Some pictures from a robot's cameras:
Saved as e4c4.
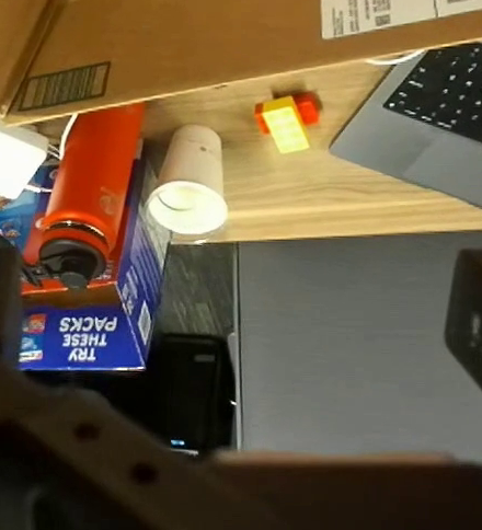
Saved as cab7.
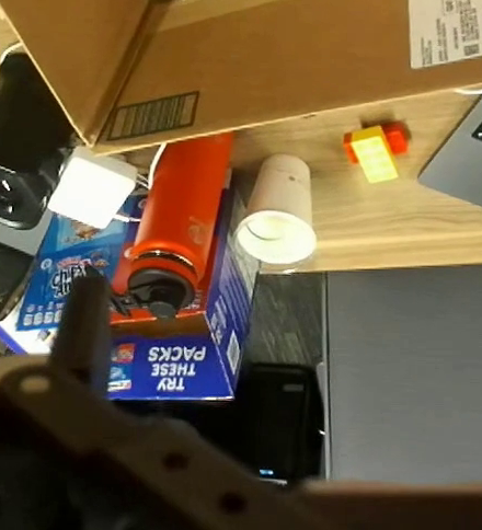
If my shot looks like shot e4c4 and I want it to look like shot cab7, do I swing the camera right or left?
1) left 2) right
1
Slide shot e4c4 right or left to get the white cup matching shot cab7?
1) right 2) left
1
